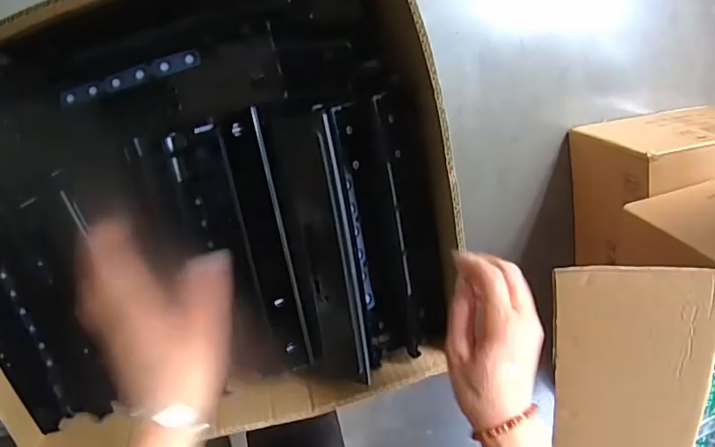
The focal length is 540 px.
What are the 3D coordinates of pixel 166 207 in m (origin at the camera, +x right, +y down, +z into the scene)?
(-0.173, -0.017, 0.472)

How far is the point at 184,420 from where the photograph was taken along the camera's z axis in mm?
308

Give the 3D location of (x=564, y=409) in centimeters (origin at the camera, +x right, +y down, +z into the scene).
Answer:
(31.9, 26.3, 73.4)

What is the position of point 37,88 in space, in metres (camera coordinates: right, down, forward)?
(-0.273, -0.130, 0.405)

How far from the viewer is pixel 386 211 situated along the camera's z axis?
46.8cm

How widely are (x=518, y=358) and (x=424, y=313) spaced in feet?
0.487

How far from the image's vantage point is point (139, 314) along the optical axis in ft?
1.073

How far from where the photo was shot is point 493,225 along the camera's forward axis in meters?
1.037

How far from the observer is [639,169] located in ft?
2.667

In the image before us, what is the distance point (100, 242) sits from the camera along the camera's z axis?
34.5cm

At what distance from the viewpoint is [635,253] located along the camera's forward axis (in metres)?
0.824

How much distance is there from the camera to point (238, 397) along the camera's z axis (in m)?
0.515

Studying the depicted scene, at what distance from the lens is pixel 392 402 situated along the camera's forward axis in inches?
45.69
